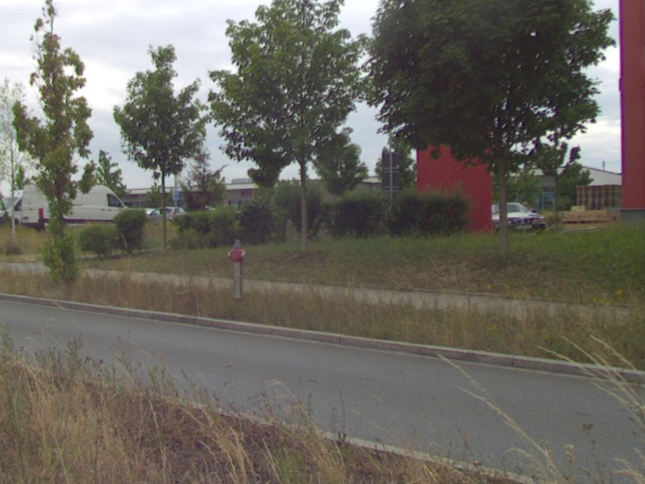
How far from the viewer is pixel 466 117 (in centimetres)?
1596

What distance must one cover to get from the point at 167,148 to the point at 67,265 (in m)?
7.87

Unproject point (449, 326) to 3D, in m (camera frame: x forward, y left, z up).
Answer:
(11.55, -1.82, -1.21)

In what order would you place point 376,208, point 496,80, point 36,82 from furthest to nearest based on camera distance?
1. point 376,208
2. point 496,80
3. point 36,82

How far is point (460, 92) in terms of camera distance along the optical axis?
18.3 metres

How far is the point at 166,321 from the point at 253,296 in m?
2.17

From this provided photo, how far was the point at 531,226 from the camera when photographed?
2551 cm

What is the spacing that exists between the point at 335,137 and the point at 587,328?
1090 centimetres

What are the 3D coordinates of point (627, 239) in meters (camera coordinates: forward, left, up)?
(19.12, -7.05, 0.11)

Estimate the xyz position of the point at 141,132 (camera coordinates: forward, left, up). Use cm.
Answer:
(2256, 566, 332)

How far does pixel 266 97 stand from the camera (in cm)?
1883

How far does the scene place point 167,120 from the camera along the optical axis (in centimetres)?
2220

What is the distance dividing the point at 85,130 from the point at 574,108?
9.68 meters

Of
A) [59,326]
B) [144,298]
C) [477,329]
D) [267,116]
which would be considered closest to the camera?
[477,329]

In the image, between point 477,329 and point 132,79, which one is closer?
point 477,329

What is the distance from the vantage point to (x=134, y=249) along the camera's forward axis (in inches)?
950

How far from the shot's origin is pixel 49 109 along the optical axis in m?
14.6

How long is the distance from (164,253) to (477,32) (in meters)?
12.0

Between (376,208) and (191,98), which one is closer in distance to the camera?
(191,98)

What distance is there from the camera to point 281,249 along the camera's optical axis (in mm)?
23094

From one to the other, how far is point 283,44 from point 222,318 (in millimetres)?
9689

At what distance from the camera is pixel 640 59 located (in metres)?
22.6
